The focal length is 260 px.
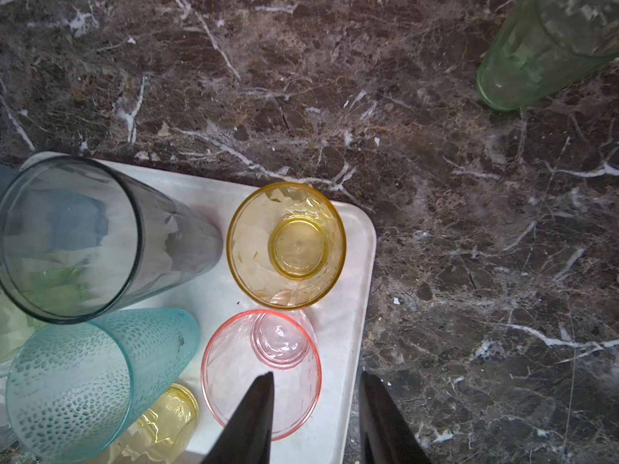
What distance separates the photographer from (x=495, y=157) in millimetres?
268

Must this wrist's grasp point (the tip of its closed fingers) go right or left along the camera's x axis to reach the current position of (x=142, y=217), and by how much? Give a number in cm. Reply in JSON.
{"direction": "left", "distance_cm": 9.1}

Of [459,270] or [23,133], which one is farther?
[23,133]

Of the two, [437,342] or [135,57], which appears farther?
[135,57]

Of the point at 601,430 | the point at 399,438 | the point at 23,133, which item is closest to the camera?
the point at 399,438

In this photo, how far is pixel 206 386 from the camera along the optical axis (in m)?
0.181

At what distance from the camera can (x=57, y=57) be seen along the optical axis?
0.983 feet

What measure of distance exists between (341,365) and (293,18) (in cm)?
34.7

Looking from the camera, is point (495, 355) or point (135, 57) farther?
point (135, 57)

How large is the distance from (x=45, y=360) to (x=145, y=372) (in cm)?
6.8

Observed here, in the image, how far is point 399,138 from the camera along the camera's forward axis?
275 mm

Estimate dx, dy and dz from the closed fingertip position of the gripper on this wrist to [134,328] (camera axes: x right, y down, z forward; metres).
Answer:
(-0.124, 0.009, 0.087)

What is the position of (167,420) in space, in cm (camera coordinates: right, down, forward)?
(-13.0, 16.1, 23.6)

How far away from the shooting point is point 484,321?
0.855 feet

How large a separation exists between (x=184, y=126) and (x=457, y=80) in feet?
0.968

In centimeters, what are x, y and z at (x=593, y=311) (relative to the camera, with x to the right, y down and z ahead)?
(28.7, 7.4, 25.5)

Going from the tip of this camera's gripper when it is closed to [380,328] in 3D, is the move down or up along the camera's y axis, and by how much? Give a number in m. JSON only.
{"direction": "down", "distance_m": 0.040}

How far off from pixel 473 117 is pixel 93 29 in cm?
42.4

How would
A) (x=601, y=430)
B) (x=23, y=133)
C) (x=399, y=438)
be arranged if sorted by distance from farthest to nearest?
(x=23, y=133)
(x=601, y=430)
(x=399, y=438)

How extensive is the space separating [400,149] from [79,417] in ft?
1.120

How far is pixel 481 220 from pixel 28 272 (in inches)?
14.06

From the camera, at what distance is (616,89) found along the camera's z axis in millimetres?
265

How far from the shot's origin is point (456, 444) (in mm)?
256

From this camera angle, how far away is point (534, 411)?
253 mm

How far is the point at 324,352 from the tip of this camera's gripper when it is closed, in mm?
182

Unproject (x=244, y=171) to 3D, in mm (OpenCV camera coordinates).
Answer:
(-70, -60, 282)

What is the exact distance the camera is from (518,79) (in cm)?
22.3
